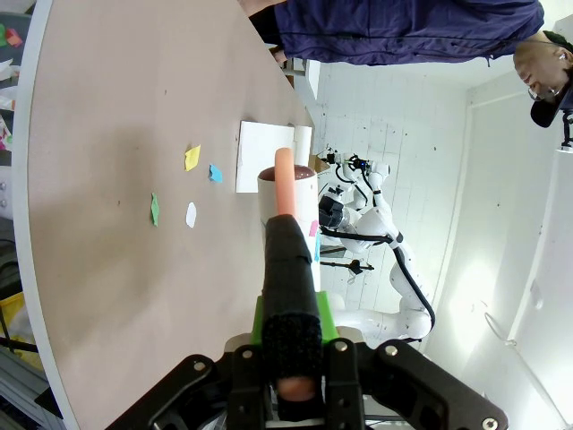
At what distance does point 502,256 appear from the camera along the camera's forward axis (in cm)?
267.8

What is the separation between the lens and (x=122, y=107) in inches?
6.94

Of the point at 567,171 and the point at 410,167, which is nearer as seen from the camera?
the point at 567,171

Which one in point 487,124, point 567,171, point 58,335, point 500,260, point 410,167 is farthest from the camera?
point 410,167

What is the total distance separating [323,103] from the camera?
400.8cm

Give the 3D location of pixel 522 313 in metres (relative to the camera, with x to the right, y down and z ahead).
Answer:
(1.940, 0.687, 2.191)

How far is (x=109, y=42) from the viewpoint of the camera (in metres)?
0.145

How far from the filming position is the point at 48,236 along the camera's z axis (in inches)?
5.19

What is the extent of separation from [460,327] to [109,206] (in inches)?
153.96

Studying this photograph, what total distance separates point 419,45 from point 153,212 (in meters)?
0.686

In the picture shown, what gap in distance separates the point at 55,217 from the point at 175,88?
0.154 metres

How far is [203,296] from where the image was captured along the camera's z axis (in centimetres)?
38.1

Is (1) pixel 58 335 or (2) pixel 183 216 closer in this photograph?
(1) pixel 58 335

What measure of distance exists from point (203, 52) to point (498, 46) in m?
0.706

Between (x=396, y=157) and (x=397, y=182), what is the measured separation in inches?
12.92

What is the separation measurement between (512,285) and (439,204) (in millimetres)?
1769

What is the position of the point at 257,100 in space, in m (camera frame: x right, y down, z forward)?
(-0.058, -0.214, 0.498)

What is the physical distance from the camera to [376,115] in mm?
3912

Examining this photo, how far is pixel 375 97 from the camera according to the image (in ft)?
12.662

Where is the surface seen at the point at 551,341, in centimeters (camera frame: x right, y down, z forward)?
(191.2, 81.1, 173.5)

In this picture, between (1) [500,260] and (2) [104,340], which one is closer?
(2) [104,340]

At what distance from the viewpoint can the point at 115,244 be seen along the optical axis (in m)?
0.194

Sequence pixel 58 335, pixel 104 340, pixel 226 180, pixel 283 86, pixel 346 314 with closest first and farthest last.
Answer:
pixel 58 335 → pixel 104 340 → pixel 226 180 → pixel 283 86 → pixel 346 314
